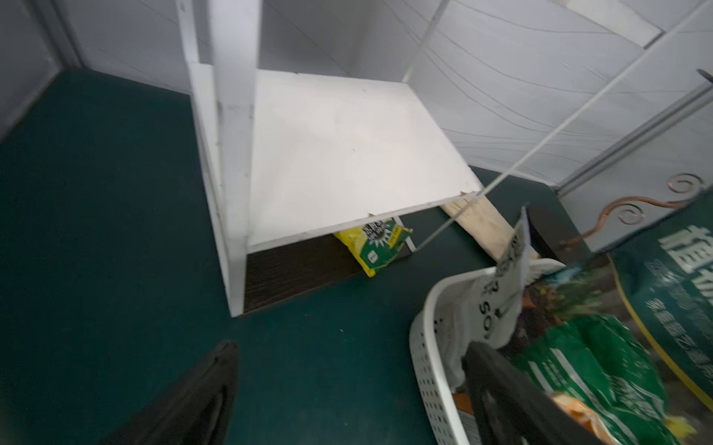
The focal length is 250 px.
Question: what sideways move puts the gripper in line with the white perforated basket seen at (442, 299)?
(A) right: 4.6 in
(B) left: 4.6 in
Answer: (A)

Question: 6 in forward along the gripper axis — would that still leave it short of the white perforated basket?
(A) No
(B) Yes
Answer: (B)

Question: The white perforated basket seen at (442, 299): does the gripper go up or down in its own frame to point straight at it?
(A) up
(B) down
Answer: (B)

